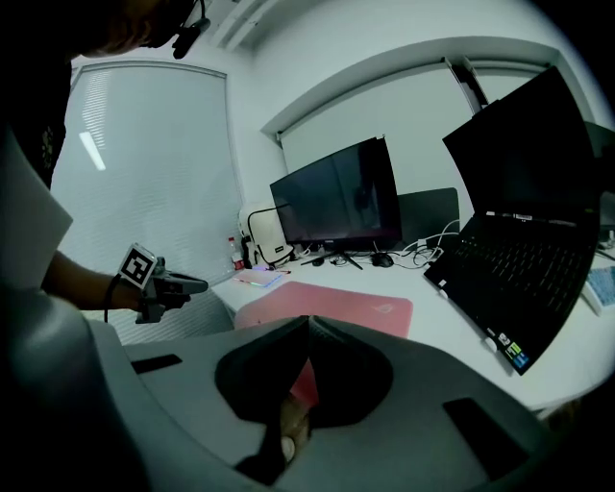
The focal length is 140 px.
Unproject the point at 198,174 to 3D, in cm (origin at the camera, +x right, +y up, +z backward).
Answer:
(-63.7, 40.5, -66.4)

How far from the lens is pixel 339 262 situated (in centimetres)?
66.5

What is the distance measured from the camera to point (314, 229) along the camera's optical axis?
0.696 meters

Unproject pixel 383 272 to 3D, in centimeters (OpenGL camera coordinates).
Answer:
(26.4, -9.7, -47.8)

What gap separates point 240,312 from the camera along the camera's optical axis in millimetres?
406

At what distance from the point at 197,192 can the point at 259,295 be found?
672mm

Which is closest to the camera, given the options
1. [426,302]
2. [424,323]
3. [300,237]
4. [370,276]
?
[424,323]

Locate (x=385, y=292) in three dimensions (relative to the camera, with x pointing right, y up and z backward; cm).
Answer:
(21.2, -13.2, -36.6)

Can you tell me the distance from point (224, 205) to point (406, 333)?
995 millimetres

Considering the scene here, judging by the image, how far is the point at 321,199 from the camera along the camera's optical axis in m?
0.612

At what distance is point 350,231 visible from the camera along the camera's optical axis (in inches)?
22.99

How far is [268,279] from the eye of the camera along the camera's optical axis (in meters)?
0.592

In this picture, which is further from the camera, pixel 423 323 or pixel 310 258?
pixel 310 258

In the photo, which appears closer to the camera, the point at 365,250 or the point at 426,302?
the point at 426,302

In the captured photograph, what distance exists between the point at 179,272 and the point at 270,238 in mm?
521

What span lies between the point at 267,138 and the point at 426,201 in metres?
1.200

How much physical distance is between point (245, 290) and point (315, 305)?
1.140 feet

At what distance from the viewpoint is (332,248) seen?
828 millimetres

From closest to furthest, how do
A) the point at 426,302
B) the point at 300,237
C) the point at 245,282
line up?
the point at 426,302, the point at 245,282, the point at 300,237

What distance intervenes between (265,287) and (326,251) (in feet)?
1.403

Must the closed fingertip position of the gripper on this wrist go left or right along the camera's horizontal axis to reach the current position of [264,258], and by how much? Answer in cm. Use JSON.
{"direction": "left", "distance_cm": 22.7}

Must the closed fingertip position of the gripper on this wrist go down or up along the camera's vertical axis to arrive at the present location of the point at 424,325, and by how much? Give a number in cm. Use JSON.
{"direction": "down", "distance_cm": 10.5}

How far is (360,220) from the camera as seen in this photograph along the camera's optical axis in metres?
0.539

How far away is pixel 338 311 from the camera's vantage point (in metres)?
0.334

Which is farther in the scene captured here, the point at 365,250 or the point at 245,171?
the point at 245,171

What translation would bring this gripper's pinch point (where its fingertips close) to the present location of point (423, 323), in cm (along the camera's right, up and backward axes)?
(23.4, -10.3, -11.8)

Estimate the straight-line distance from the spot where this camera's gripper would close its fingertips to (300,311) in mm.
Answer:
290
